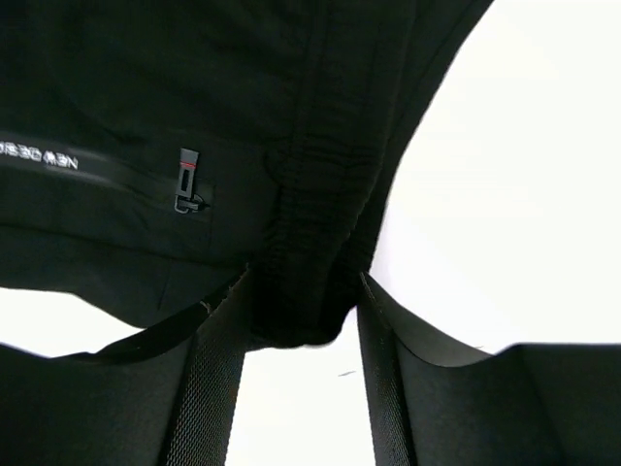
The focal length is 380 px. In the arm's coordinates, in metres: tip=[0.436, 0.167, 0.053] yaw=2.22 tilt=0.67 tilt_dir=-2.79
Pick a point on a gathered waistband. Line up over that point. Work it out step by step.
Gathered waistband: at (310, 233)
Going straight down, the gripper lands at: (298, 268)
Gap right in the image ≈ 0.005 m
Gap up in the image ≈ 0.015 m
Image right, in the arm's axes = (cos(yaw), sin(yaw)) = (cos(2.22), sin(2.22)) = (-0.605, 0.797)
Image up, in the arm's axes = (-sin(yaw), cos(yaw)) = (-0.797, -0.605)
Move = gap right × image right + gap up × image up = 0.005 × (-0.605, 0.797) + 0.015 × (-0.797, -0.605) = (-0.015, -0.005) m
Goal = tip + move = (0.436, 0.167) + (-0.015, -0.005) = (0.421, 0.162) m
Distance to move = √((-0.015)² + (-0.005)²) = 0.016 m
Already lined up (within 0.02 m)? 0.016 < 0.02, so yes
